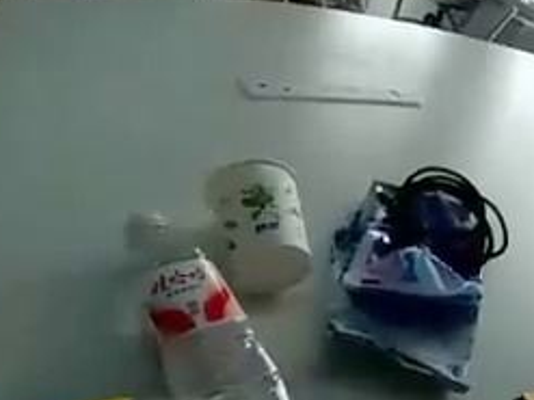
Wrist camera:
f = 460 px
If a loop walks image rows from top to bottom, which of the bottle at (223, 381) or the white paper cup at (254, 193) does it hit first?
the white paper cup
First claim: the bottle at (223, 381) is not nearer the camera than the white paper cup at (254, 193). Second claim: the white paper cup at (254, 193) is not nearer the camera than the bottle at (223, 381). Which is mistaken, the first claim or the second claim?
the first claim
